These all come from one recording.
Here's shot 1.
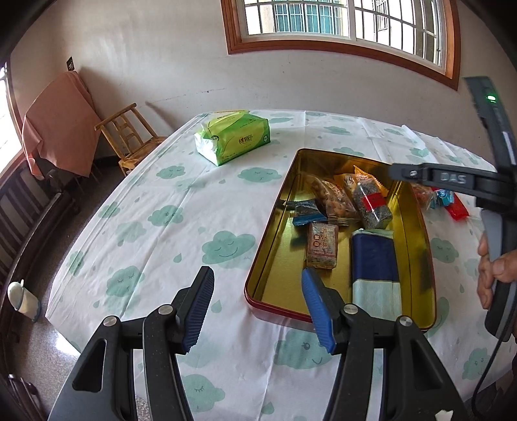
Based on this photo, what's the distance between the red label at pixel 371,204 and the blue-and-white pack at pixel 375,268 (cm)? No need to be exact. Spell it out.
eight centimetres

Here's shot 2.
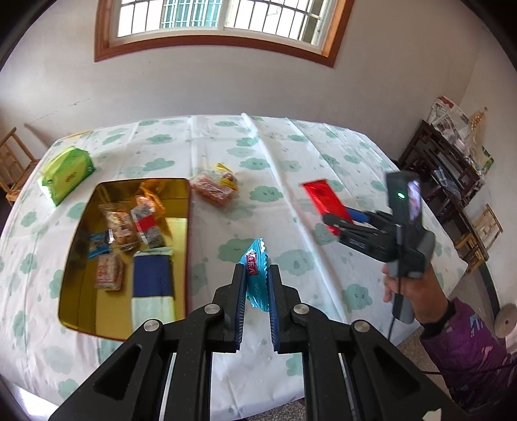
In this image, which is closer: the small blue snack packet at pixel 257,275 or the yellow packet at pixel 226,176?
the small blue snack packet

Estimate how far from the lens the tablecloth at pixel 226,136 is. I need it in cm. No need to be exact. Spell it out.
forty-nine centimetres

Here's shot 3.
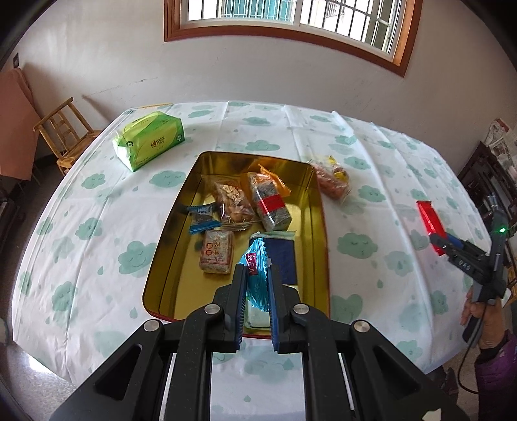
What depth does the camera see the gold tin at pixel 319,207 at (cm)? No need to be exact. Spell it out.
twenty-four centimetres

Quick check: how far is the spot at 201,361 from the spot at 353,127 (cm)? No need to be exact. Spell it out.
sixty-five centimetres

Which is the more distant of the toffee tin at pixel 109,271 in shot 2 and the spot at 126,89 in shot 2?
the spot at 126,89 in shot 2

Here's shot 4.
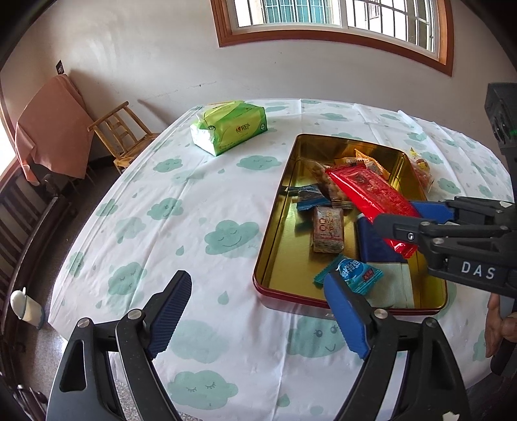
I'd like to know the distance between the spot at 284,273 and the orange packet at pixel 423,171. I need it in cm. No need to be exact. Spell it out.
twenty-nine centimetres

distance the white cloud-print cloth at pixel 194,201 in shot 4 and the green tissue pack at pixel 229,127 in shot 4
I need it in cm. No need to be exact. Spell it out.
sixteen centimetres

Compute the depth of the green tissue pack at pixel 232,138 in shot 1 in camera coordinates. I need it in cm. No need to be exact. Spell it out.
thirty-five centimetres

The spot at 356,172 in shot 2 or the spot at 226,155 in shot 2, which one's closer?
the spot at 226,155 in shot 2

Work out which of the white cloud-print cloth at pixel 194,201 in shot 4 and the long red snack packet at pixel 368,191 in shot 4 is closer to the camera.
the long red snack packet

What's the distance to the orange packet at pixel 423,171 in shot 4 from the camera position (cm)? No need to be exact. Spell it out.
twenty-four centimetres

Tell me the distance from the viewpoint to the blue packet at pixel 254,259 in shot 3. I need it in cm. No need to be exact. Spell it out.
twelve centimetres

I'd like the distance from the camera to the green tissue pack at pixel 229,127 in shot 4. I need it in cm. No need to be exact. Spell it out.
thirty-four centimetres

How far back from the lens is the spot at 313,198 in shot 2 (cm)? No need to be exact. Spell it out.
thirty-two centimetres

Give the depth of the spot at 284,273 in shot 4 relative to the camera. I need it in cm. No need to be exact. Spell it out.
nineteen centimetres

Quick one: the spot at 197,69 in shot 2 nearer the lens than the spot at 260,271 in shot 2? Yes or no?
no

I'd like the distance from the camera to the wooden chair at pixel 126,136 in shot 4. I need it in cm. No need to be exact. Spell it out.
one hundred twenty-two centimetres

